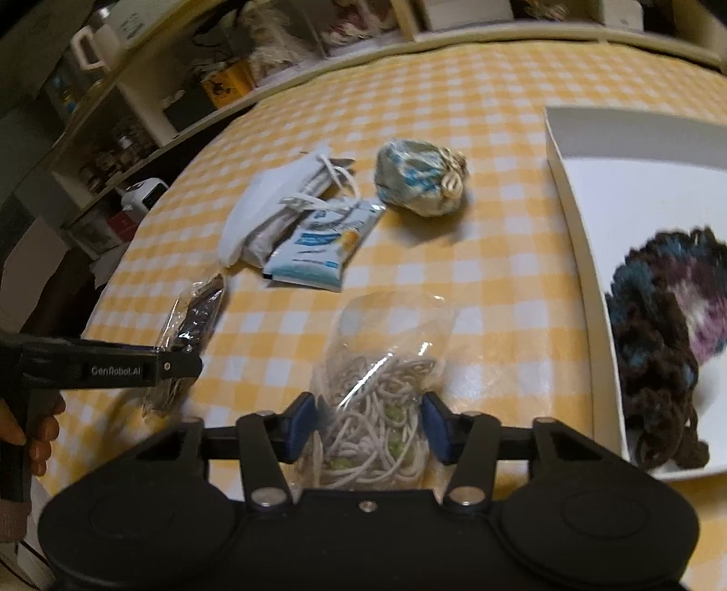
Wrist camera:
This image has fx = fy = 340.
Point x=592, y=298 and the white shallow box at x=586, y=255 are 2.3 cm apart.
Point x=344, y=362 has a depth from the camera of 14.6 cm.
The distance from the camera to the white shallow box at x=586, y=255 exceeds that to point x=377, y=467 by 2.7 cm.
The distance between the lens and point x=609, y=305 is 12.8 cm.
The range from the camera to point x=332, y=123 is 38.9 cm.
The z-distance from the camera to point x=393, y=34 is 49.7 cm.
